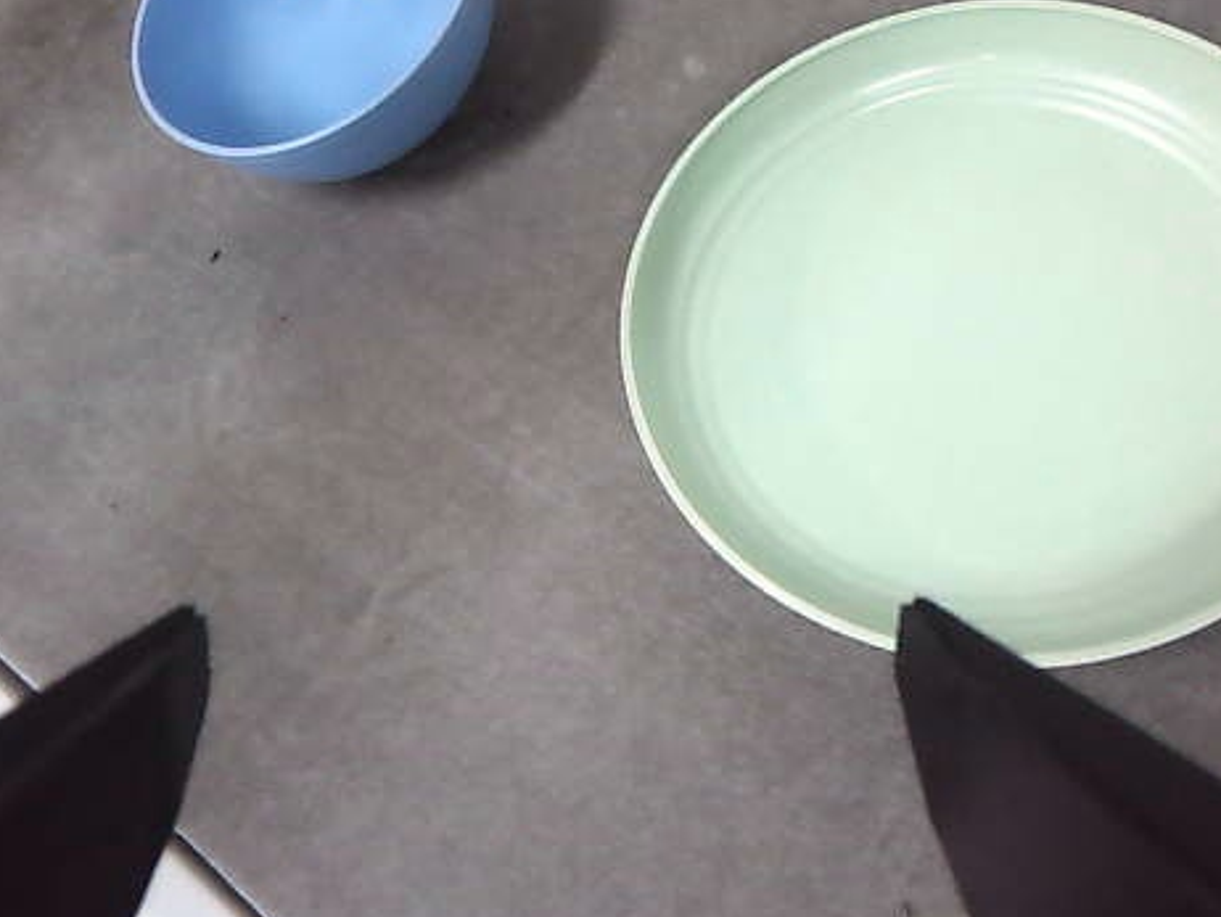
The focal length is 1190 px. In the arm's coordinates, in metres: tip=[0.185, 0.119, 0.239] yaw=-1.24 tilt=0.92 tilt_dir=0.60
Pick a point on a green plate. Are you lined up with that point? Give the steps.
Green plate: pixel (997, 331)
Spot straight below the gripper: (826, 865)
Error right in the picture ≈ 0.064 m
Error up in the picture ≈ 0.140 m
Picture right, in the arm's axes = (cos(yaw), sin(yaw)) = (cos(-1.24), sin(-1.24)) = (0.325, -0.946)
Picture up, in the arm's axes = (-sin(yaw), cos(yaw)) = (0.946, 0.325)
Move = error right · picture right + error up · picture up = 0.064 · (0.325, -0.946) + 0.140 · (0.946, 0.325) = (0.153, -0.015) m
New position = tip + move = (0.185, 0.119) + (0.153, -0.015) = (0.338, 0.104) m
Length of the move = √(0.153² + (-0.015)²) = 0.154 m
Lined up (within 0.02 m)? 0.154 ≥ 0.02, so no
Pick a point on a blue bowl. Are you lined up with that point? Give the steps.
Blue bowl: pixel (305, 56)
Spot straight below the gripper: (826, 865)
Error right in the picture ≈ -0.167 m
Error up in the picture ≈ 0.290 m
Picture right, in the arm's axes = (cos(yaw), sin(yaw)) = (cos(-1.24), sin(-1.24)) = (0.325, -0.946)
Picture up, in the arm's axes = (-sin(yaw), cos(yaw)) = (0.946, 0.325)
Move = error right · picture right + error up · picture up = -0.167 · (0.325, -0.946) + 0.290 · (0.946, 0.325) = (0.220, 0.252) m
New position = tip + move = (0.185, 0.119) + (0.220, 0.252) = (0.405, 0.371) m
Length of the move = √(0.220² + 0.252²) = 0.335 m
Lined up (within 0.02 m)? 0.335 ≥ 0.02, so no
